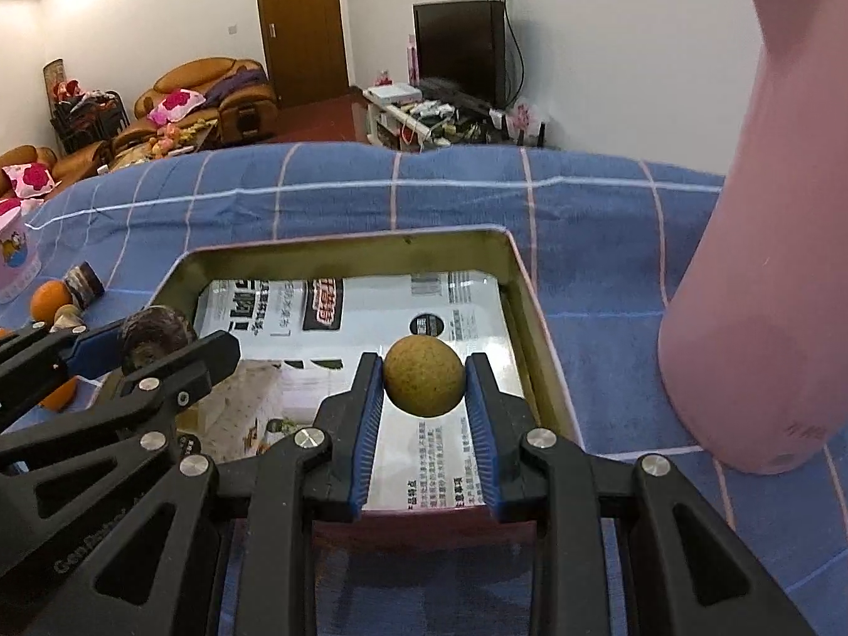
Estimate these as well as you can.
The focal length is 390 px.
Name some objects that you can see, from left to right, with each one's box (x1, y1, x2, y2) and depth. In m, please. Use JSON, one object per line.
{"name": "brown leather sofa", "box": [113, 57, 278, 155], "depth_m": 2.832}
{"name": "pink floral pillow", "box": [147, 89, 206, 127], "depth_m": 2.708}
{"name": "rectangular metal tray", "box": [152, 226, 579, 442], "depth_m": 0.219}
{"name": "black television", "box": [414, 0, 507, 109], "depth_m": 1.449}

